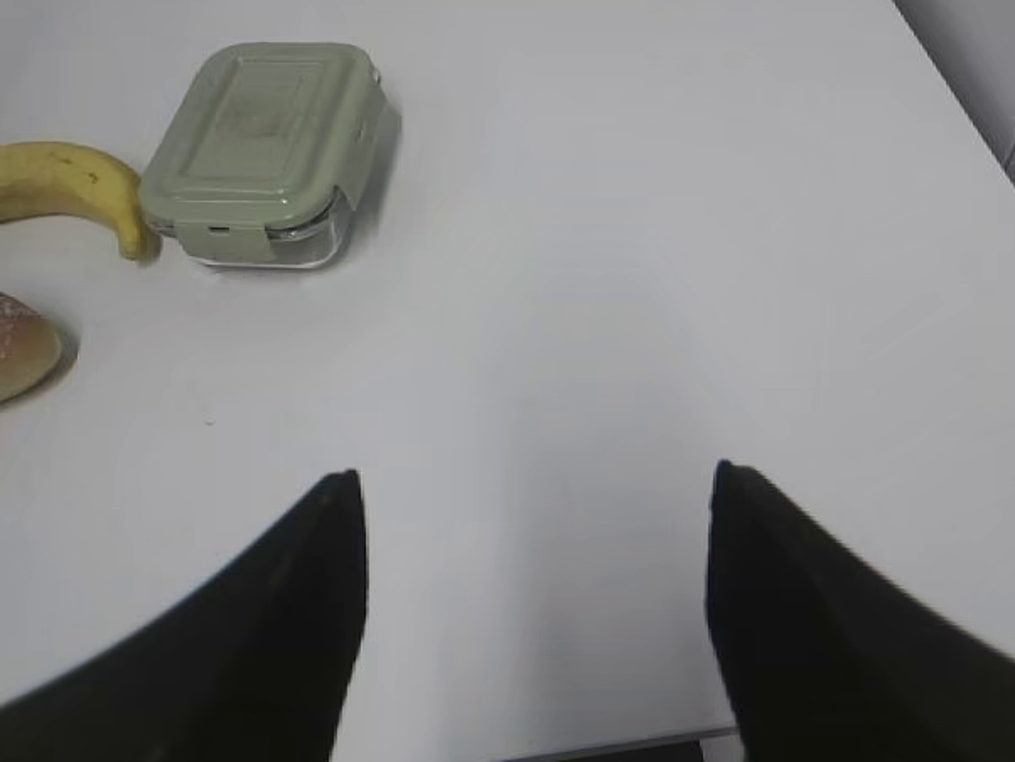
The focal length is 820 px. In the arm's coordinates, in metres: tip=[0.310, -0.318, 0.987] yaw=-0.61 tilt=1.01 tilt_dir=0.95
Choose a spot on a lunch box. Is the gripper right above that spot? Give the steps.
Lunch box: at (262, 150)
Spot straight below the gripper: (517, 750)
Error right in the picture ~ -0.127 m
Error up in the picture ~ 0.269 m
Picture right, in the arm's axes = (cos(yaw), sin(yaw)) = (cos(-0.61), sin(-0.61)) = (0.820, -0.573)
Picture up, in the arm's axes = (-sin(yaw), cos(yaw)) = (0.573, 0.820)
Move = error right * picture right + error up * picture up = -0.127 * (0.820, -0.573) + 0.269 * (0.573, 0.820) = (0.050, 0.293) m
Goal = tip + move = (0.310, -0.318) + (0.050, 0.293) = (0.360, -0.025) m
Length of the move = sqrt(0.050**2 + 0.293**2) = 0.297 m
Lined up (within 0.02 m)? 0.297 >= 0.02, so no
